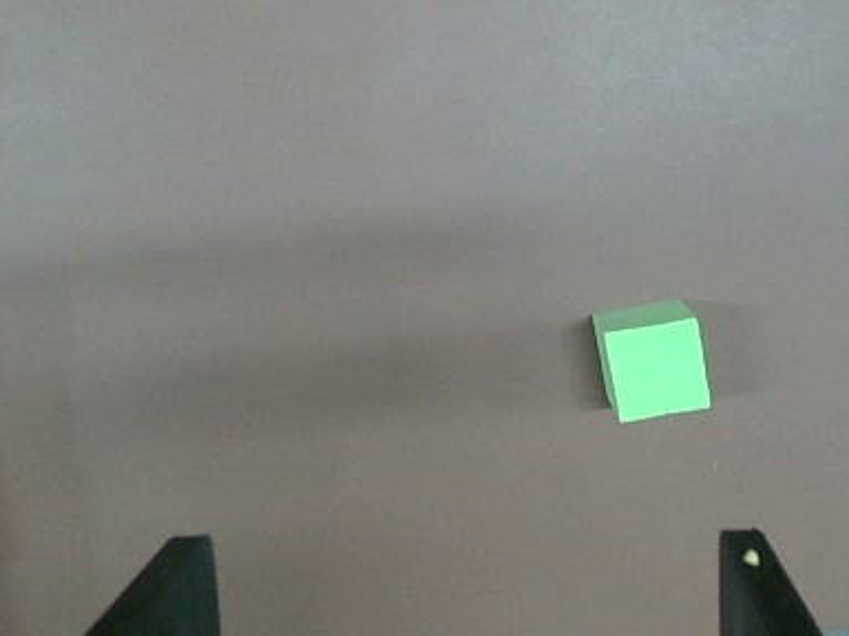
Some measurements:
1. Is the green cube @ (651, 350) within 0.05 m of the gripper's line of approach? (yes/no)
no
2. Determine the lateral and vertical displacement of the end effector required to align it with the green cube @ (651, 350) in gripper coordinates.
right: 0.092 m, down: 0.056 m
